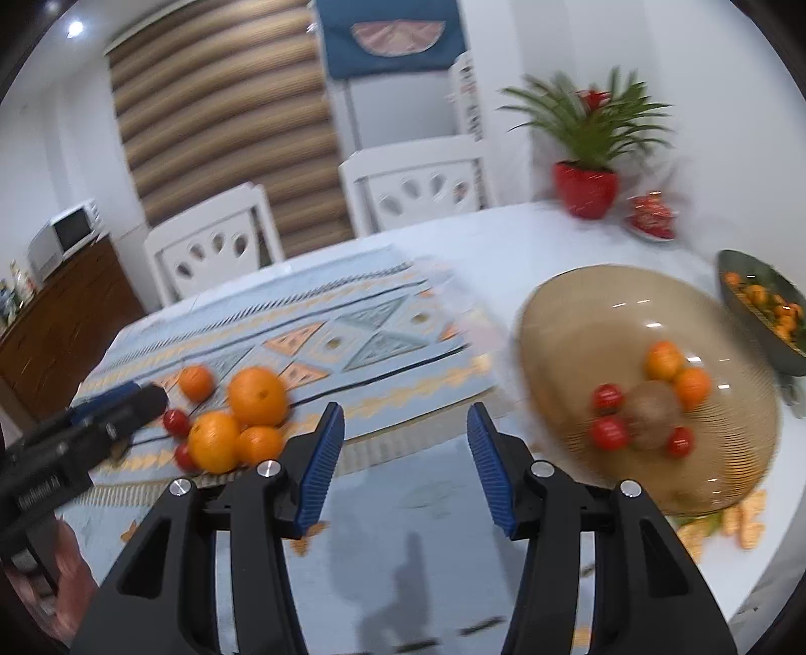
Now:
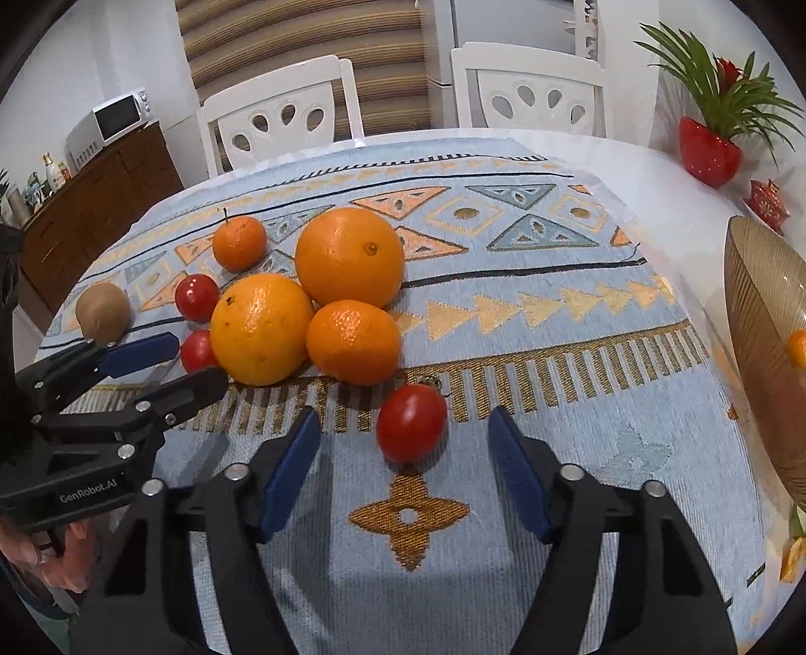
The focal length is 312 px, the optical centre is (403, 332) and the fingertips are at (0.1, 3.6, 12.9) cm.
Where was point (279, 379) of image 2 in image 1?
[229, 469]
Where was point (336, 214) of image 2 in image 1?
[246, 373]
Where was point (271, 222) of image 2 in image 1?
[214, 363]
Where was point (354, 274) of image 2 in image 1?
[257, 410]
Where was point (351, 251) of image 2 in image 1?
[253, 397]
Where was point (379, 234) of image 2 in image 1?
[268, 383]
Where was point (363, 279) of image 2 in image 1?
[262, 411]
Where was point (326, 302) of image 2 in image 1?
[246, 426]
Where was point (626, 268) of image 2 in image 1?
[447, 358]
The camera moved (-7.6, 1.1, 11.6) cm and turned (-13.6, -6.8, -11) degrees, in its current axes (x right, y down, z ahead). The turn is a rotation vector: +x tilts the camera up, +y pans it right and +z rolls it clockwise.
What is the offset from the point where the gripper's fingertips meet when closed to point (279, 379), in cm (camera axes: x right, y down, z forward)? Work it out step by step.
Match in image 1: (229, 469)
Lens distortion: too large to triangulate
Depth ≈ 13.9 cm
Right of the camera ≈ -5.9 cm
Down from the camera ≈ 2.2 cm
From the fingertips = (right, down, depth) - fingertips = (-5.9, 2.2, 13.9) - (0.1, 3.6, 12.9) = (-6.0, -1.4, 1.0) cm
If I closed now, would that point be between the fingertips? no
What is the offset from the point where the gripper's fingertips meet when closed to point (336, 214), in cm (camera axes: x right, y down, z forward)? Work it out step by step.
Match in image 1: (246, 373)
Lens distortion: too large to triangulate
Depth ≈ 14.8 cm
Right of the camera ≈ -3.4 cm
Down from the camera ≈ -6.0 cm
From the fingertips = (right, down, depth) - fingertips = (-3.4, -6.0, 14.8) - (0.1, 3.6, 12.9) = (-3.5, -9.6, 1.9) cm
If I closed now, would that point be between the fingertips? no
